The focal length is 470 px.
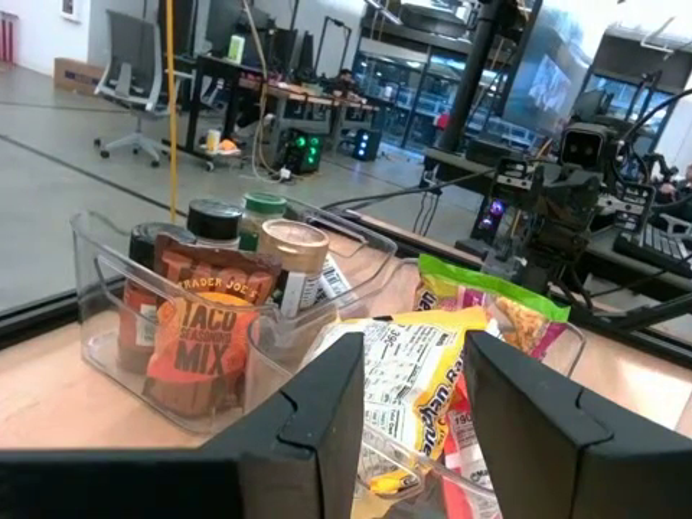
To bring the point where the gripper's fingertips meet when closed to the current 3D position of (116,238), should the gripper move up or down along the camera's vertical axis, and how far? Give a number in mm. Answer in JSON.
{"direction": "up", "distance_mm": 35}

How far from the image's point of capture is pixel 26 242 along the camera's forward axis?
2.266 meters

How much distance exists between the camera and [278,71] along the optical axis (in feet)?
15.878

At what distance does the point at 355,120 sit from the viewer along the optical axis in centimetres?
567.3

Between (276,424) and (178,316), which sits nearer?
(276,424)

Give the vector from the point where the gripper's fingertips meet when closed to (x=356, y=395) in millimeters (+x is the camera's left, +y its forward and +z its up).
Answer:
(13, -23, -5)

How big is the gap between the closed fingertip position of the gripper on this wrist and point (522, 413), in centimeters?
4.0

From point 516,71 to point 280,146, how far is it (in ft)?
13.501

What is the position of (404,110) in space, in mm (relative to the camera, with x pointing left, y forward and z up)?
(-675, 5350, 1713)

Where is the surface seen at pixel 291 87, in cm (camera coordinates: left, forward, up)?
(53.5, 470.3, 172.2)

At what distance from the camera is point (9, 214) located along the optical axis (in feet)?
8.247

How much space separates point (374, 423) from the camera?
0.230 metres

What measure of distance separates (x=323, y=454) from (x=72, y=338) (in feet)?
1.251

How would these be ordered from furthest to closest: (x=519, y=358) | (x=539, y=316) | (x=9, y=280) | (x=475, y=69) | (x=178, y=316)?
(x=9, y=280)
(x=475, y=69)
(x=539, y=316)
(x=178, y=316)
(x=519, y=358)

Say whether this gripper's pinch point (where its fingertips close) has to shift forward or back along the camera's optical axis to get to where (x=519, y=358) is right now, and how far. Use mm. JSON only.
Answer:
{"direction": "back", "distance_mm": 24}

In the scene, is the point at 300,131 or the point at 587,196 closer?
the point at 587,196

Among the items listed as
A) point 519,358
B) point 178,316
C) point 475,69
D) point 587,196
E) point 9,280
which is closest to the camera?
point 519,358

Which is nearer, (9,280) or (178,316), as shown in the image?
(178,316)

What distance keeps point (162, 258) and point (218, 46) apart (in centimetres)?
445.2

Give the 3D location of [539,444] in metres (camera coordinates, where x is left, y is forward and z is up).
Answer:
(-0.028, 0.066, -0.027)

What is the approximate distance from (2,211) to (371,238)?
2.550m

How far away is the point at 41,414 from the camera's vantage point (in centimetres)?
30.0

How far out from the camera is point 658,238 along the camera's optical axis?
104.3cm

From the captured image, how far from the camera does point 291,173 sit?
4.898 meters

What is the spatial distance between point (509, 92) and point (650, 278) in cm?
48.1

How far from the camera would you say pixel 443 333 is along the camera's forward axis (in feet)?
0.897

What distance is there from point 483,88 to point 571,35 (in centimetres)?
29.2
